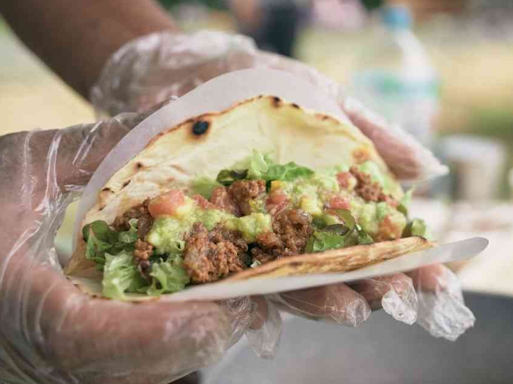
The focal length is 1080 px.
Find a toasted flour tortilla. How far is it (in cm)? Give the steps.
Pixel: (237, 146)
Endpoints: (113, 176), (387, 171)
Size in the image = sqrt((387 - 113)^2 + (176 - 171)^2) = 274 px
True size ≈ 11.4 cm
Distance from the camera = focal length * true size / size in the image = 1080 * 11.4 / 274 = 44.9 cm
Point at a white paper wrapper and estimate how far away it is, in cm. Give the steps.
Pixel: (223, 100)
Endpoints: (139, 125), (463, 258)
Size in the image = sqrt((463 - 139)^2 + (258 - 125)^2) = 350 px
True size ≈ 13.9 cm
Distance from the camera = focal length * true size / size in the image = 1080 * 13.9 / 350 = 42.9 cm
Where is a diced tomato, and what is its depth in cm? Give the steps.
Pixel: (167, 202)
Endpoints: (148, 211), (183, 195)
Size in the image = sqrt((183 - 148)^2 + (211 - 195)^2) = 38 px
True size ≈ 1.5 cm
Distance from the camera = focal length * true size / size in the image = 1080 * 1.5 / 38 = 42.6 cm
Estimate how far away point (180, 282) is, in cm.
40.4
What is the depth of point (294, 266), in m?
0.389
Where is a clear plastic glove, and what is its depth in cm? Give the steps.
Pixel: (396, 146)
Endpoints: (153, 34), (459, 333)
Size in the image = sqrt((459 - 153)^2 + (333 - 34)^2) = 428 px
True size ≈ 20.4 cm
Distance from the camera = focal length * true size / size in the image = 1080 * 20.4 / 428 = 51.5 cm
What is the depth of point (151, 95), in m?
0.538
